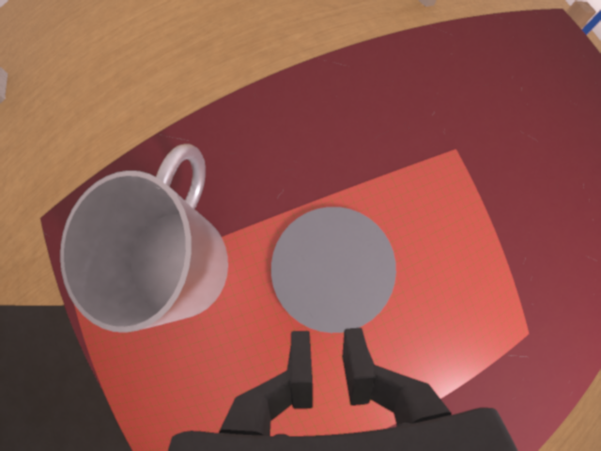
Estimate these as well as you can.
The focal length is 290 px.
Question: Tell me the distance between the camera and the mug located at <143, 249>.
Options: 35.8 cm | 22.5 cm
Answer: 22.5 cm

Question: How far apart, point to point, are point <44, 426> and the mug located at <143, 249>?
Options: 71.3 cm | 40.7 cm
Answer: 40.7 cm

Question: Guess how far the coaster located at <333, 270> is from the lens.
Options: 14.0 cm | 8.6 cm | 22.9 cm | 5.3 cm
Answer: 22.9 cm

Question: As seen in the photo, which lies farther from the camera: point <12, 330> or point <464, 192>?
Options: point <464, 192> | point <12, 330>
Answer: point <12, 330>

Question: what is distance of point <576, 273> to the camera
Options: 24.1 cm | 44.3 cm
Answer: 24.1 cm

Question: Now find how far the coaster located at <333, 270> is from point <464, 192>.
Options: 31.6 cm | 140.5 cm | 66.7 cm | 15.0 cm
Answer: 15.0 cm

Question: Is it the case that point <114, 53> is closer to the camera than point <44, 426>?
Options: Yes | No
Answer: No

